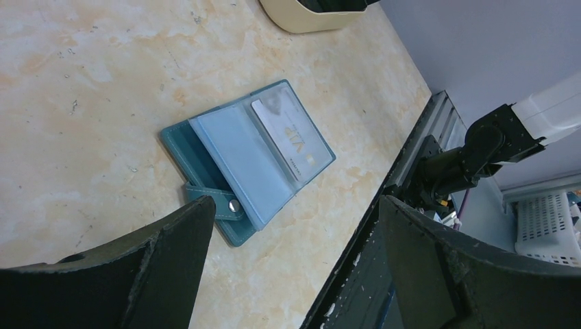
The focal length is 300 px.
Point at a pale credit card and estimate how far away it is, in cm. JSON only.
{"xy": [297, 140], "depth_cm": 29.1}
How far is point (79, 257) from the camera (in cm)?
7.6
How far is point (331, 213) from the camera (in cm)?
31.1
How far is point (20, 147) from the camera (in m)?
0.163
